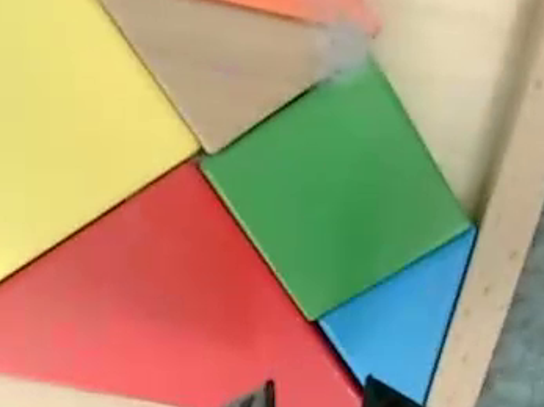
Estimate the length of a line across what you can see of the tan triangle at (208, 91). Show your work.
Real size ≈ 2.1 cm
Edge pixels: (198, 139), (226, 6)
Size in pixels = √((226 - 198)² + (139 - 6)²) = 136 px
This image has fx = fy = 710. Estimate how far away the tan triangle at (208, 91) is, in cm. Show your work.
Depth = focal length × real size / size in pixels = 710 × 2.1 / 136 = 11.0 cm
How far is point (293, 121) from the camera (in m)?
0.117
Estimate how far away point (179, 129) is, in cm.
11.7
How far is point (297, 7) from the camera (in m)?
0.108
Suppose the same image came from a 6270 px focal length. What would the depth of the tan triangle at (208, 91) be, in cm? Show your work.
Depth = focal length × real size / size in pixels = 6270 × 2.1 / 136 = 96.8 cm
